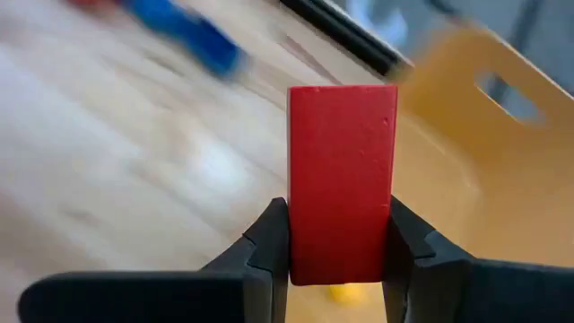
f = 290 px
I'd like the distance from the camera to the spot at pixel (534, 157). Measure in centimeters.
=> The spot at pixel (534, 157) appears at a camera distance of 25.1 centimeters.
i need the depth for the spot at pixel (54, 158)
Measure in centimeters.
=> The spot at pixel (54, 158) is at a depth of 24.6 centimeters.
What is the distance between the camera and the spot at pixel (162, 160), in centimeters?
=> Looking through the camera, the spot at pixel (162, 160) is about 26.4 centimeters away.
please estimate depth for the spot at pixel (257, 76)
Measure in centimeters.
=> The z-distance from the camera to the spot at pixel (257, 76) is 30.1 centimeters.
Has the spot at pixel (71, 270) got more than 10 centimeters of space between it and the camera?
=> Yes
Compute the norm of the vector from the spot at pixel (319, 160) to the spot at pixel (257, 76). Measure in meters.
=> The estimated distance from the spot at pixel (257, 76) to the spot at pixel (319, 160) is 0.241 meters.
